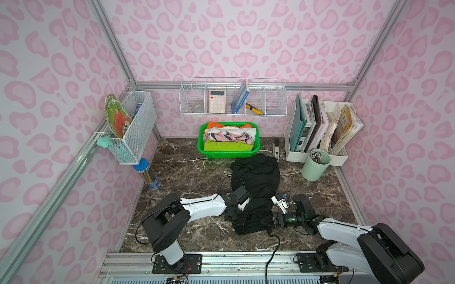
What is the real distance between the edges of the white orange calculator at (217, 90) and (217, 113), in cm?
12.8
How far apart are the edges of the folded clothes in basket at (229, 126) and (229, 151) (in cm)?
17.9
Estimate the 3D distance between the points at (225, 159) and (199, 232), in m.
0.444
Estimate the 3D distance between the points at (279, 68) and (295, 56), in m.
0.090
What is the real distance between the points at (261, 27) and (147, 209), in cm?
103.0
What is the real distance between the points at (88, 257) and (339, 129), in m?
1.347
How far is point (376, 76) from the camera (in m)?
0.856
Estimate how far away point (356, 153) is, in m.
1.007
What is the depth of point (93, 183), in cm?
72.9
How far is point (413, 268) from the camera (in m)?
0.416
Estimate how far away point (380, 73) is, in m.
0.827
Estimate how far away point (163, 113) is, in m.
1.133
